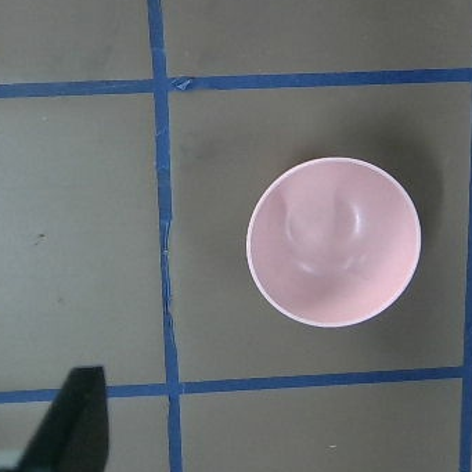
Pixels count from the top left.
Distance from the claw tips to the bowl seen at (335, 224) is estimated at 330 millimeters.
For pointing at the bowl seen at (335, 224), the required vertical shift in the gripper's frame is down.
